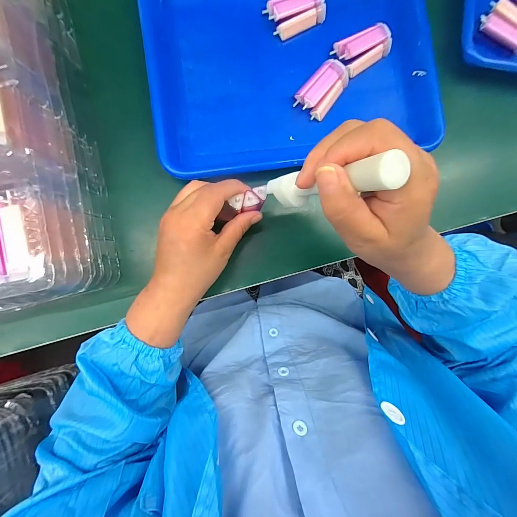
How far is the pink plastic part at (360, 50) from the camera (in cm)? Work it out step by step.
Opposite edges: (340, 60), (388, 27)
Physical size ≈ 7.1 cm
Size in the image = √((388 - 340)² + (60 - 27)²) = 58 px
Focal length ≈ 270 px
Distance from the camera = focal length × physical size / size in the image = 270 × 7.1 / 58 = 33.1 cm
